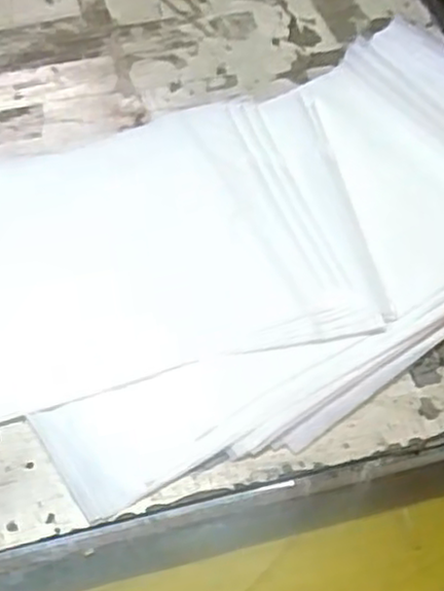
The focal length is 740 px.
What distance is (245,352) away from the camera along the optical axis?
1.908 ft

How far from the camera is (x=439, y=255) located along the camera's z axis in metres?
0.64

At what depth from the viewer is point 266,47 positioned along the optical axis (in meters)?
0.81

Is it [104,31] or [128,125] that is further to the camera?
[104,31]

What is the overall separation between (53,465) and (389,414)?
257 millimetres

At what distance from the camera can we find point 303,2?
0.85m

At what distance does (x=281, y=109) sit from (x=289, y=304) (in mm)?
220

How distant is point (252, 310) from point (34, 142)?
0.28 meters

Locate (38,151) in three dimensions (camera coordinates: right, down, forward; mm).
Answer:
(-175, -133, 716)

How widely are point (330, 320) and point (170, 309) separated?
5.01 inches

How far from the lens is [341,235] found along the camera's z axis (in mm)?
670

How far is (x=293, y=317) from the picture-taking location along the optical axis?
598mm

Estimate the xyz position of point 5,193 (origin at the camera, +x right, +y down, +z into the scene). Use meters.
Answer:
(-0.194, -0.088, 0.665)

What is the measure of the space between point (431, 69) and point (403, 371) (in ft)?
0.91

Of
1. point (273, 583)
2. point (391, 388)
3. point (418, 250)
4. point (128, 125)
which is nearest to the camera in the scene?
point (273, 583)

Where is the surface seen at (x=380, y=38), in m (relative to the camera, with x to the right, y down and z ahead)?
(0.142, -0.229, 0.747)

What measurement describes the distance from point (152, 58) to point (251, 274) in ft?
0.98

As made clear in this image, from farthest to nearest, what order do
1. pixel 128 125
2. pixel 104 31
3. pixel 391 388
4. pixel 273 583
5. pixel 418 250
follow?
pixel 104 31
pixel 128 125
pixel 418 250
pixel 391 388
pixel 273 583

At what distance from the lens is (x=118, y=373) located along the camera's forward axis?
568 millimetres

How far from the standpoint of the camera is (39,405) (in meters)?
0.55

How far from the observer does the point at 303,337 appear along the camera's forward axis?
0.59 m

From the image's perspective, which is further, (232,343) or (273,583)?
(232,343)

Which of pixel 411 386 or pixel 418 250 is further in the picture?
pixel 418 250
